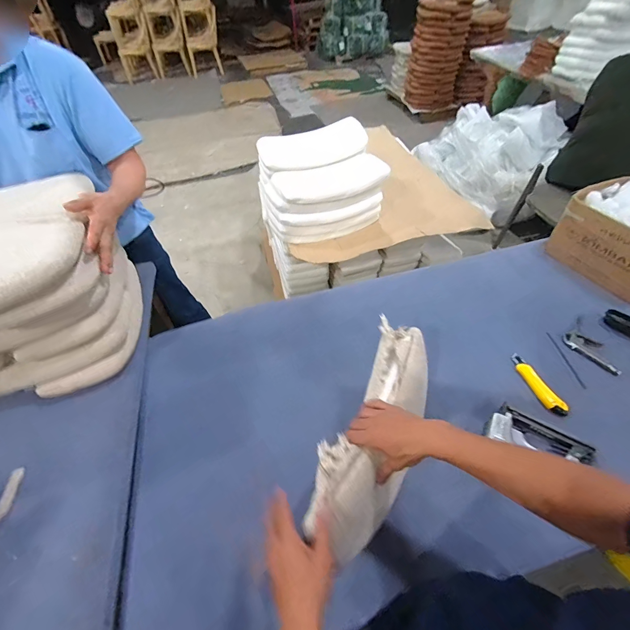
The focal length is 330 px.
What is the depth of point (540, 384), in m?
0.775
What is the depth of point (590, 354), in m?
0.815
